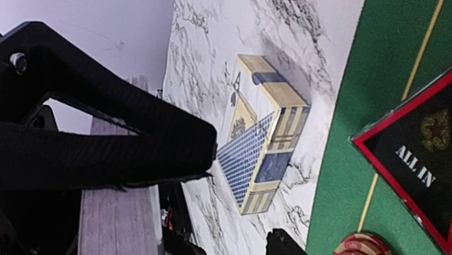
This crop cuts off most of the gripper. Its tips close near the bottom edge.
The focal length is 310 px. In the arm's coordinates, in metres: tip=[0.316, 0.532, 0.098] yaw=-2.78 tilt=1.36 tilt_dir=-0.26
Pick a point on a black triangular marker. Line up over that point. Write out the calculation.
Black triangular marker: at (423, 146)
Going straight down, the gripper lands at: (187, 248)
Gap right in the picture ≈ 0.037 m
Gap up in the picture ≈ 0.030 m
Picture right, in the arm's axes = (cos(yaw), sin(yaw)) = (cos(-2.78), sin(-2.78)) = (-0.935, -0.354)
Picture up, in the arm's axes = (-sin(yaw), cos(yaw)) = (0.354, -0.935)
Move = gap right × picture right + gap up × picture up = 0.037 × (-0.935, -0.354) + 0.030 × (0.354, -0.935) = (-0.024, -0.041) m
Goal = tip + move = (0.316, 0.532) + (-0.024, -0.041) = (0.292, 0.491) m
Length of the move = √((-0.024)² + (-0.041)²) = 0.048 m
Lined up before moving (within 0.02 m)? 0.048 ≥ 0.02, so no
